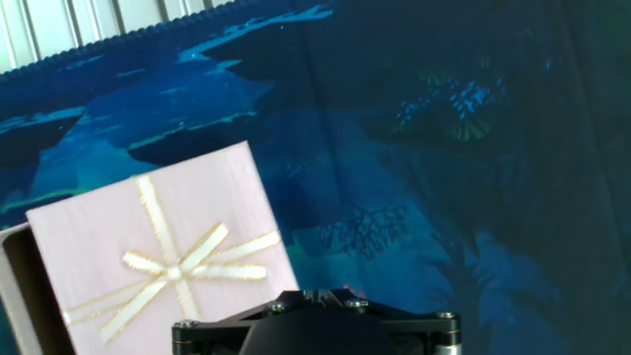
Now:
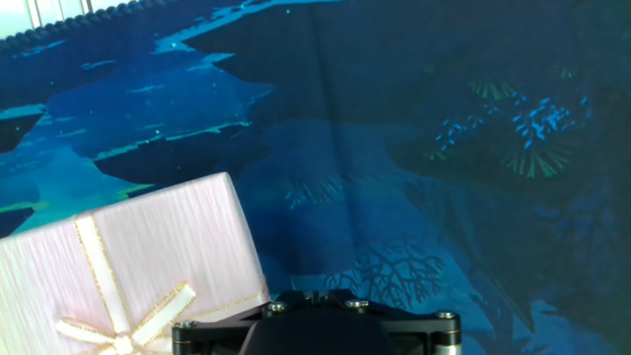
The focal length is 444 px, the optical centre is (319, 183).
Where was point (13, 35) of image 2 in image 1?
[58, 53]
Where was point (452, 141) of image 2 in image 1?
[408, 117]
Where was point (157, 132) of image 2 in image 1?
[180, 124]
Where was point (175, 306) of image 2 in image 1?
[212, 241]
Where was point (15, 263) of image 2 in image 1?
[88, 212]
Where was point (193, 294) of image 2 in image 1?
[226, 232]
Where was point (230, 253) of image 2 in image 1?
[252, 201]
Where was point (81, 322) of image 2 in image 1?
[141, 256]
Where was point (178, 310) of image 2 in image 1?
[215, 244]
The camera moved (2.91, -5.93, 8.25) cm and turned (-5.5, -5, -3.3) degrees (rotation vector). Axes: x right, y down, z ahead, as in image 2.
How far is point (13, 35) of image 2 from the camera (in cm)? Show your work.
Same point in image 1: (58, 53)
Lens distortion: small
With the camera's turn undone = (58, 53) rotated by (5.5, 5, 3.3) degrees = (109, -1)
Shift in x = 109 - 13 = 96 px
Pixels from centre = 109 - 319 = -210 px
Depth = (focal length · move right - pixels from centre · move ahead) / shift = (444 · 2.91 - (-210) · 8.25) / 96 = (1292.04 - (-1732.5)) / 96 = 3024.54 / 96 = 31.5 cm
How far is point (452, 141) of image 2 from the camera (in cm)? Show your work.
Same point in image 1: (408, 117)
Lens distortion: small
With the camera's turn undone = (408, 117) rotated by (5.5, 5, 3.3) degrees = (456, 77)
Shift in y = 77 - 141 = -64 px
Pixels from centre = 77 - 183 = -106 px
Depth = (focal length · move down - pixels from centre · move ahead) / shift = (444 · (-5.93) - (-106) · 8.25) / (-64) = (-2632.92 - (-874.5)) / (-64) = -1758.42 / (-64) = 27.5 cm
